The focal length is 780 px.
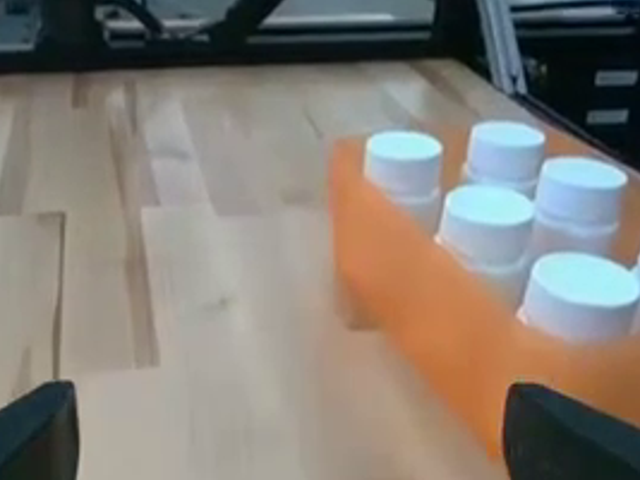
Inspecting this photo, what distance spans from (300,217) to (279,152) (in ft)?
0.269

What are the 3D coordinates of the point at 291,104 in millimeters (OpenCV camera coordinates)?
(-23, -98, 576)

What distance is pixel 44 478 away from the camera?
85 mm

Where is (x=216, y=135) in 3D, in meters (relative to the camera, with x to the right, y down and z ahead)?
(-0.070, -0.069, 0.520)

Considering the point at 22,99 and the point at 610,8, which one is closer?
the point at 22,99

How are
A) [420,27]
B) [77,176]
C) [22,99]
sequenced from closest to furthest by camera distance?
[77,176], [22,99], [420,27]

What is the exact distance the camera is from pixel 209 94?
58.5 cm

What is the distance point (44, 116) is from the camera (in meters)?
0.533

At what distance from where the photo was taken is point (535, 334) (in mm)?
265

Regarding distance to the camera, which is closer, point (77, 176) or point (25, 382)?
point (25, 382)

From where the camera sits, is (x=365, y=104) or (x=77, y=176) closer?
(x=77, y=176)

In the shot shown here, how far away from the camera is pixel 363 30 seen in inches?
28.41

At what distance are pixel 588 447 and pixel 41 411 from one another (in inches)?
2.48

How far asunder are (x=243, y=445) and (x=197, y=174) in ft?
0.711

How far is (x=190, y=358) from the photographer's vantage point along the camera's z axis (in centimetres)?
33.1

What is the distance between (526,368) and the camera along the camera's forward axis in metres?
0.273

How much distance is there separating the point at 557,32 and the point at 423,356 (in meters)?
0.537

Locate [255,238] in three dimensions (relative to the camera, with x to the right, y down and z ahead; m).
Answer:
(-0.035, 0.000, 0.412)

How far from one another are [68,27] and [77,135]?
16.8 cm

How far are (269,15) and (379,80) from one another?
5.62 inches

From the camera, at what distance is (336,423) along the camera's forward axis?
0.307 metres

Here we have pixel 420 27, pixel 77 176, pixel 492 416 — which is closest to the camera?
pixel 492 416

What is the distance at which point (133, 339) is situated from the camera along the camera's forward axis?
339 millimetres
